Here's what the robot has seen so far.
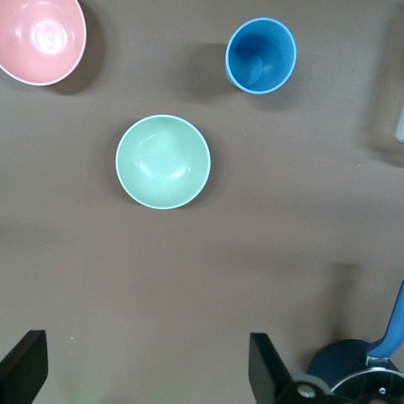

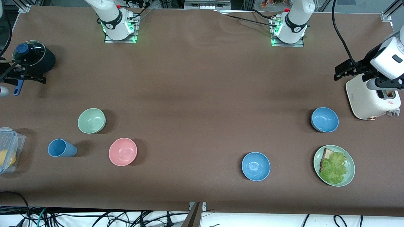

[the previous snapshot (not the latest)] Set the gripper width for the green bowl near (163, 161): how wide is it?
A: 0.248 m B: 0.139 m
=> B
